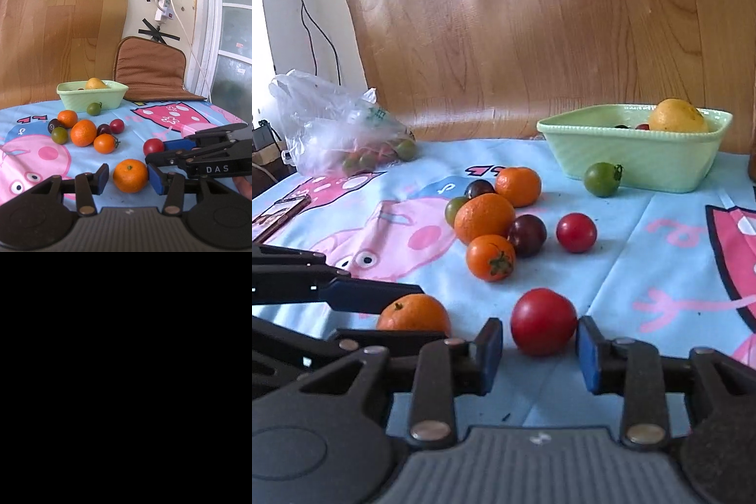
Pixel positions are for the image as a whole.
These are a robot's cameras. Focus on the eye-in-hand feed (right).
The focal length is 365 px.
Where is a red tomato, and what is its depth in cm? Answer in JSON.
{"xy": [543, 321], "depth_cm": 13.8}
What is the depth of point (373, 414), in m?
0.064
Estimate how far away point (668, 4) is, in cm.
35.1
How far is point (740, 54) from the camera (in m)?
0.347
